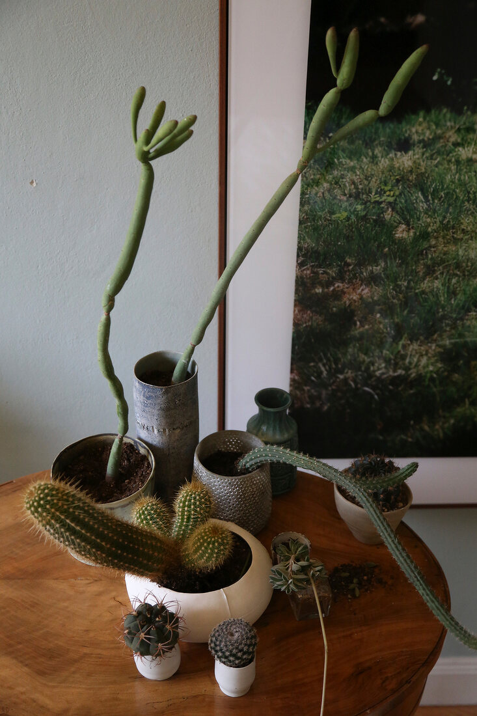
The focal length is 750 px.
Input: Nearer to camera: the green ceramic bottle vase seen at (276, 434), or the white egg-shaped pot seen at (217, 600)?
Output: white egg-shaped pot
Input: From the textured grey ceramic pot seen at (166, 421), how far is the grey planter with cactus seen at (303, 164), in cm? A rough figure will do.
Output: 43
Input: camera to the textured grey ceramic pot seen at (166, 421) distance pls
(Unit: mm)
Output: 1147
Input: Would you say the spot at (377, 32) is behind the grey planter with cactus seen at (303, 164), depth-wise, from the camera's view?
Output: Yes.
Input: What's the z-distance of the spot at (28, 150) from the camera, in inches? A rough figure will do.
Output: 49
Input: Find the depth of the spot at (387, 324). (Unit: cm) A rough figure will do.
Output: 135
